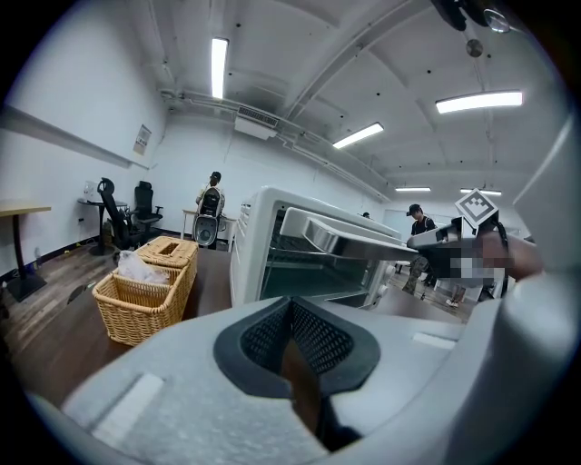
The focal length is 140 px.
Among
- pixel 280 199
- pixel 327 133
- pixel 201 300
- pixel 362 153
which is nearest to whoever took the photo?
pixel 280 199

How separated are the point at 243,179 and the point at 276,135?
1379mm

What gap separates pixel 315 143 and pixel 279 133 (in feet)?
4.142

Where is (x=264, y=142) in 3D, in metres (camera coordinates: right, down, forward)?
(-0.689, -2.433, 3.325)

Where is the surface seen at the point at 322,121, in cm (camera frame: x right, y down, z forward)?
(84.6, -284.4, 293.3)

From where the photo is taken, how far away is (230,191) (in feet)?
10.565

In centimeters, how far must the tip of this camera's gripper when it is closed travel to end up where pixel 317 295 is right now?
20.3

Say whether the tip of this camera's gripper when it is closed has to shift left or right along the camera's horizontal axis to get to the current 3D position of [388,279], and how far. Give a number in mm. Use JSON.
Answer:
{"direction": "right", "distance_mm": 276}

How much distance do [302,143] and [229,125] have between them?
2052mm

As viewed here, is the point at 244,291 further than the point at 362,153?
No

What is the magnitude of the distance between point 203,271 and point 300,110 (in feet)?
11.660

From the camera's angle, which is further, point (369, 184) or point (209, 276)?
point (369, 184)

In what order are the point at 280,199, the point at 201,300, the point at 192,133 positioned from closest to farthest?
the point at 280,199
the point at 201,300
the point at 192,133

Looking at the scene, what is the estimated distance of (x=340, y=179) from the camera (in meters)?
4.522

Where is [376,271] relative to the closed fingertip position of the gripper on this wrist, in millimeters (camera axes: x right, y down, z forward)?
(230, 57, 225)

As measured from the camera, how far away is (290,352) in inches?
7.97

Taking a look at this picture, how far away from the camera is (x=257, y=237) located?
17.3 cm

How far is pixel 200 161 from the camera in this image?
109.93 inches

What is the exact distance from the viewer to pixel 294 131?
121.68 inches

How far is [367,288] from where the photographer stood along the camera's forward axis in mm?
346

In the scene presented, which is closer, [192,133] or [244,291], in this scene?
[244,291]

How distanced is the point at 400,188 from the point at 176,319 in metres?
5.898

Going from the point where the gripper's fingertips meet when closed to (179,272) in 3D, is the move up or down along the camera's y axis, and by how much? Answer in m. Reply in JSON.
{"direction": "down", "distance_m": 0.030}

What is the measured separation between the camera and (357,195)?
195.07 inches

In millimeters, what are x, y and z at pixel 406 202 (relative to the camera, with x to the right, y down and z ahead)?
(4779, -1200, 4584)

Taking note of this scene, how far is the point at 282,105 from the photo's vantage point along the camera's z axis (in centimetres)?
246.8

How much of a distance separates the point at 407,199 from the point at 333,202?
10.926ft
